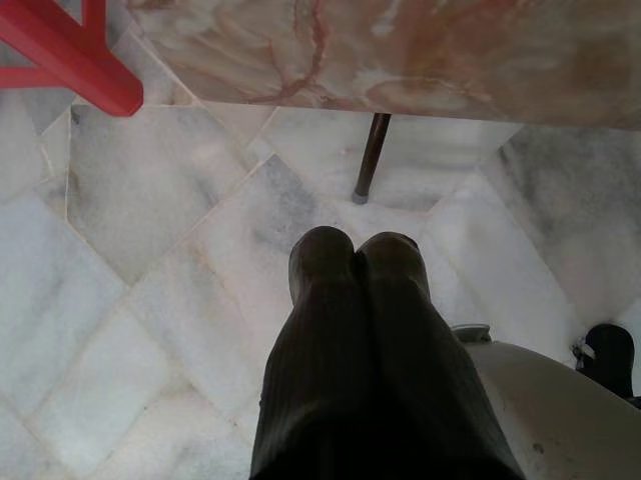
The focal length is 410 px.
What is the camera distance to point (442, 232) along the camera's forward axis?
2.102ft

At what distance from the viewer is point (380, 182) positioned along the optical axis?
65.2cm

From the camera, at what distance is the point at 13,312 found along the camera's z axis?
0.698 meters

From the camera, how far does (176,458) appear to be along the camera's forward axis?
2.150ft

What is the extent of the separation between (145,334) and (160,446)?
18.6cm

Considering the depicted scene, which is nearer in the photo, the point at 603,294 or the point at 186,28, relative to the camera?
the point at 186,28

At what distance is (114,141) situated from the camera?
2.283 feet

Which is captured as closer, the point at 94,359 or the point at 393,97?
the point at 393,97

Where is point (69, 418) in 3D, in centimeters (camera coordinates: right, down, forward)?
(-42.9, 30.6, 67.7)

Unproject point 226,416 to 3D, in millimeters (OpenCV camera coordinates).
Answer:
(-155, 290, 652)

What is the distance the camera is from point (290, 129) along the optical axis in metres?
0.669

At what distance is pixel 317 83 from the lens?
0.357 meters

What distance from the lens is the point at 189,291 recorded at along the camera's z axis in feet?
2.194

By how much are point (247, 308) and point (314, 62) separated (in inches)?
17.24

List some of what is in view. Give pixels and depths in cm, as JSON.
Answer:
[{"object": "tiled floor", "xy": [151, 299], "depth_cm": 67.4}]

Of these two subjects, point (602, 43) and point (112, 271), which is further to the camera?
point (112, 271)

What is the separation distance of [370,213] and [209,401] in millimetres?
403

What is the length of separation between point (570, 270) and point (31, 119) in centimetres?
94.6
